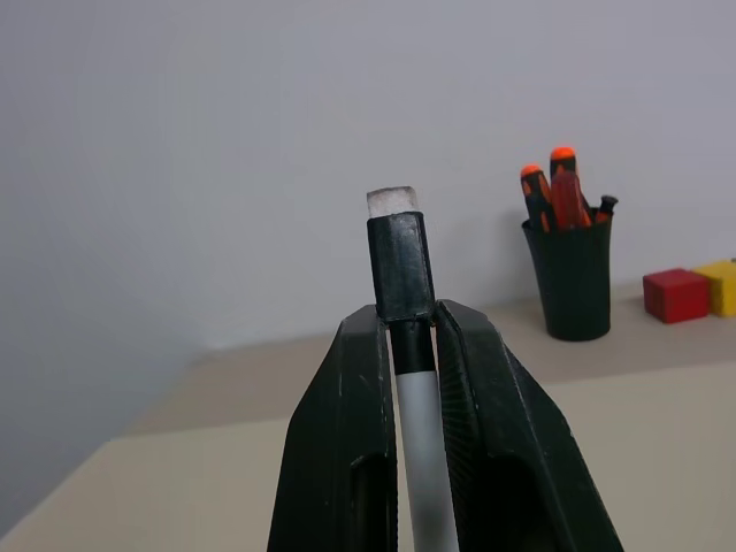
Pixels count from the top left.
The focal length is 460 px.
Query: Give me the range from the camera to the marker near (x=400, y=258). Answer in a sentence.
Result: The distance from the camera to the marker near (x=400, y=258) is 103 mm.
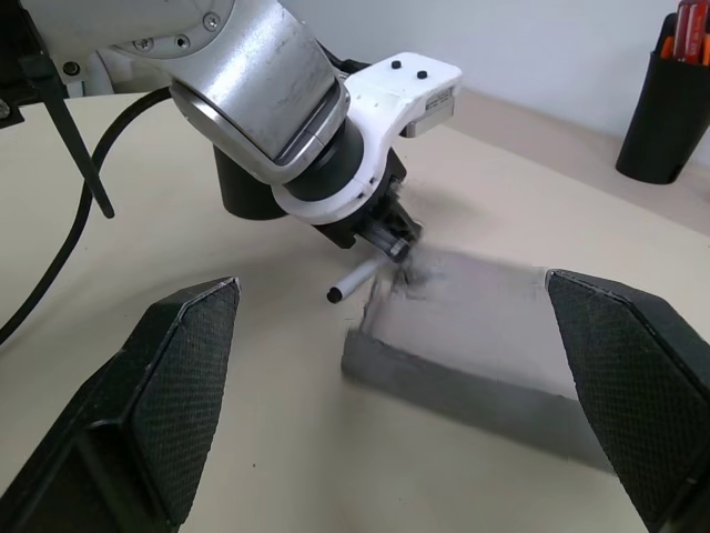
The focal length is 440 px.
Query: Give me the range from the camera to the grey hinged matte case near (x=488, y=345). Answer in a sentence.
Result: The distance from the camera to the grey hinged matte case near (x=488, y=345) is 237 mm.
